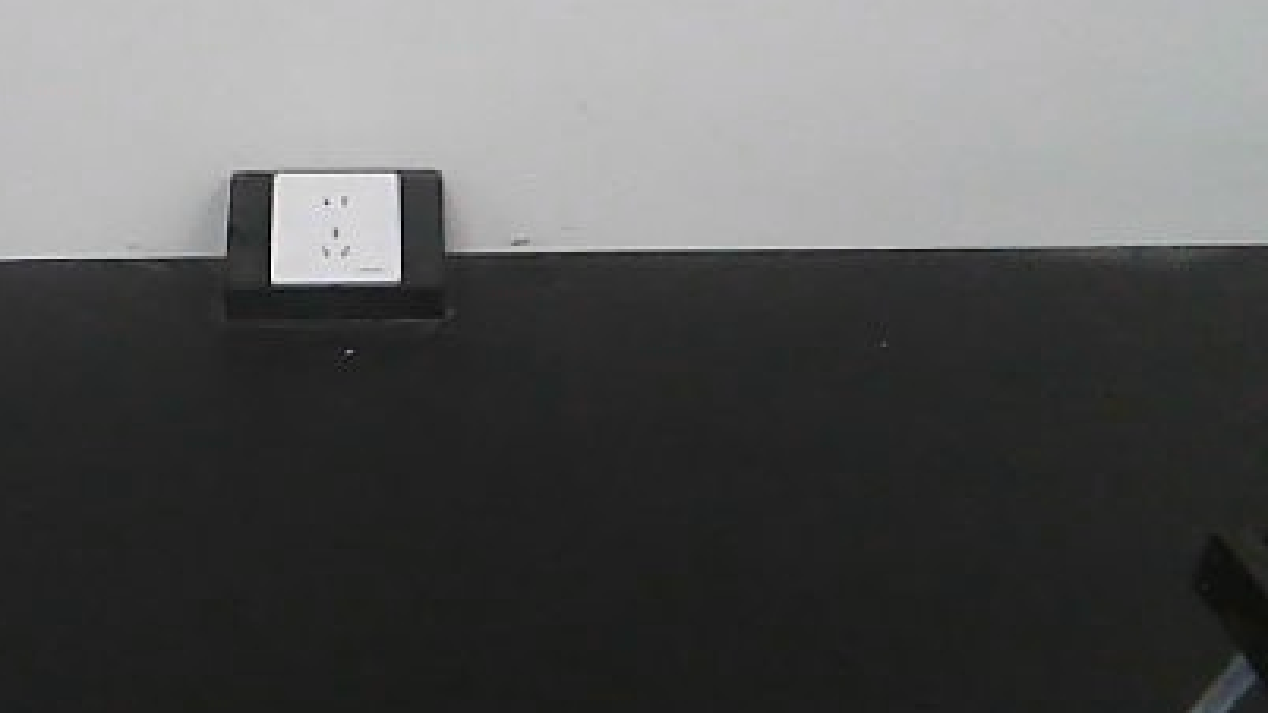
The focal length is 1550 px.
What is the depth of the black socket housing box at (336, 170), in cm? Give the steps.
Opposite edges: (231, 171), (440, 168)
True size ≈ 14.5 cm
Size in the image = √((440 − 231)² + (171 − 168)²) = 209 px
Depth = focal length × true size ÷ size in the image = 1550 × 14.5 ÷ 209 = 107.5 cm
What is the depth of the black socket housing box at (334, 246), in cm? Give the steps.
Opposite edges: (225, 246), (443, 246)
True size ≈ 14.8 cm
Size in the image = 443 − 225 = 218 px
Depth = focal length × true size ÷ size in the image = 1550 × 14.8 ÷ 218 = 105.2 cm
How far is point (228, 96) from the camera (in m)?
1.061
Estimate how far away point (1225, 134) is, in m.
1.101
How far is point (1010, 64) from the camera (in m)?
1.075
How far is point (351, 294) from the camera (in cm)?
102.4
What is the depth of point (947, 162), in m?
1.099
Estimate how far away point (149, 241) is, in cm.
109.9
